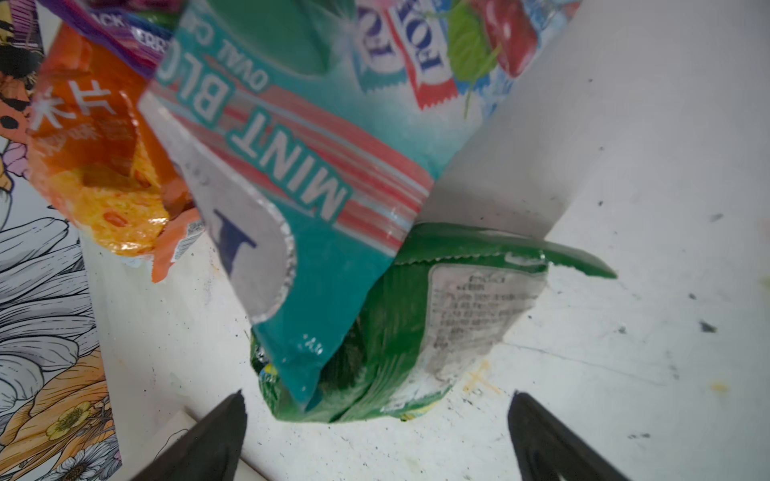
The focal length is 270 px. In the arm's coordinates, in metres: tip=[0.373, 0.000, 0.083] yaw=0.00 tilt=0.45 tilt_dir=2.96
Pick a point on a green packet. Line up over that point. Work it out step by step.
Green packet: at (463, 279)
Going straight down, the gripper lands at: (376, 405)
Error right in the image ~ 0.022 m
Error up in the image ~ 0.041 m
Image right, in the arm's axes = (cos(yaw), sin(yaw)) = (cos(0.00), sin(0.00)) = (1.000, 0.000)
Image up, in the arm's axes = (-sin(yaw), cos(yaw)) = (0.000, 1.000)
Move = error right * image right + error up * image up = 0.022 * (1.000, 0.000) + 0.041 * (0.000, 1.000) = (0.022, 0.041) m
Target = tip + move = (0.373, 0.000) + (0.022, 0.041) = (0.395, 0.041) m
Length of the move = sqrt(0.022**2 + 0.041**2) = 0.047 m
Already lined up (within 0.02 m)? 0.047 >= 0.02, so no
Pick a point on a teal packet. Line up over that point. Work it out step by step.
Teal packet: at (311, 146)
Going straight down, the gripper lands at: (376, 405)
Error right in the image ~ -0.014 m
Error up in the image ~ 0.080 m
Image right, in the arm's axes = (cos(yaw), sin(yaw)) = (cos(0.00), sin(0.00)) = (1.000, 0.000)
Image up, in the arm's axes = (-sin(yaw), cos(yaw)) = (0.000, 1.000)
Move = error right * image right + error up * image up = -0.014 * (1.000, 0.000) + 0.080 * (0.000, 1.000) = (-0.014, 0.080) m
Target = tip + move = (0.373, 0.000) + (-0.014, 0.080) = (0.359, 0.080) m
Length of the move = sqrt((-0.014)**2 + 0.080**2) = 0.081 m
Already lined up (within 0.02 m)? 0.081 >= 0.02, so no
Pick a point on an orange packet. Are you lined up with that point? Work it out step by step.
Orange packet: at (102, 172)
Going straight down, the gripper lands at: (376, 405)
Error right in the image ~ -0.135 m
Error up in the image ~ 0.069 m
Image right, in the arm's axes = (cos(yaw), sin(yaw)) = (cos(0.00), sin(0.00)) = (1.000, 0.000)
Image up, in the arm's axes = (-sin(yaw), cos(yaw)) = (0.000, 1.000)
Move = error right * image right + error up * image up = -0.135 * (1.000, 0.000) + 0.069 * (0.000, 1.000) = (-0.135, 0.069) m
Target = tip + move = (0.373, 0.000) + (-0.135, 0.069) = (0.238, 0.069) m
Length of the move = sqrt((-0.135)**2 + 0.069**2) = 0.152 m
Lined up (within 0.02 m)? 0.152 >= 0.02, so no
